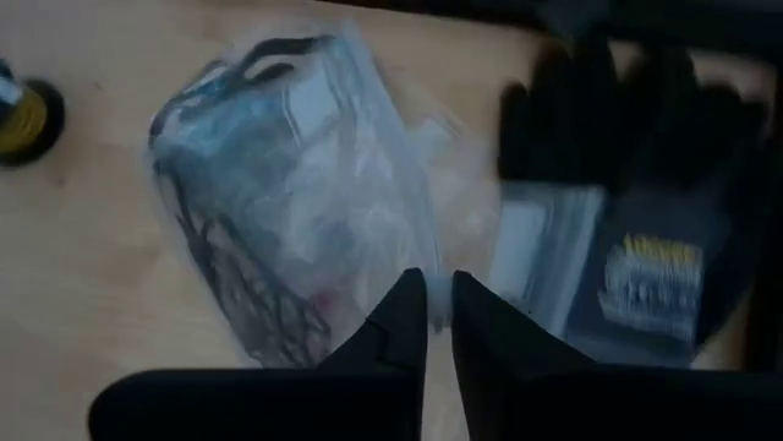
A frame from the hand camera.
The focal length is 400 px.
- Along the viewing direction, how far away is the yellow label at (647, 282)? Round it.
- 18 cm from the camera.
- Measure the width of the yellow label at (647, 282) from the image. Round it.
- 4 cm or so.
